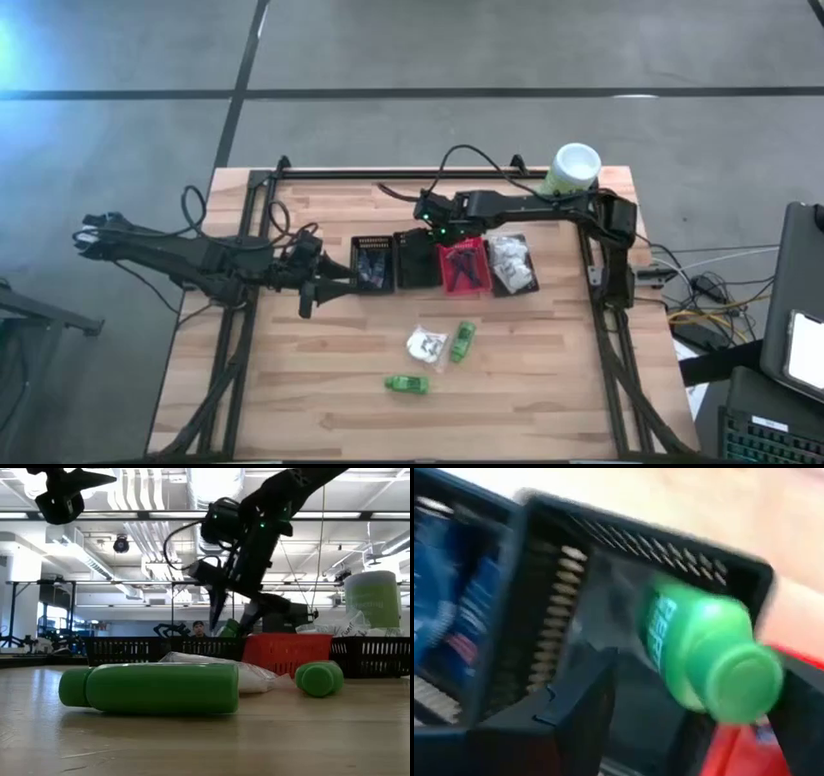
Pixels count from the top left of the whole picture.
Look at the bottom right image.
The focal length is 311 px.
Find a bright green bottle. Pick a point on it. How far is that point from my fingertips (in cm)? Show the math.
Where the fingertips would meet: at (694, 664), depth ≈ 10.9 cm
Bright green bottle: at (708, 654), depth ≈ 8.3 cm
Ahead = object depth − fingertip depth = 8.3 − 10.9 = -2.6 cm
Right of the fingertips ≈ 0.1 cm
Down from the fingertips ≈ -0.7 cm
Distance = √(ahead² + right² + down²) = √((-2.6)² + 0.1² + (-0.7)²) = 2.7 cm
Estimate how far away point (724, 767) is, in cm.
16.9
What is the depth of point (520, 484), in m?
0.200
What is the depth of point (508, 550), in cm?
13.9
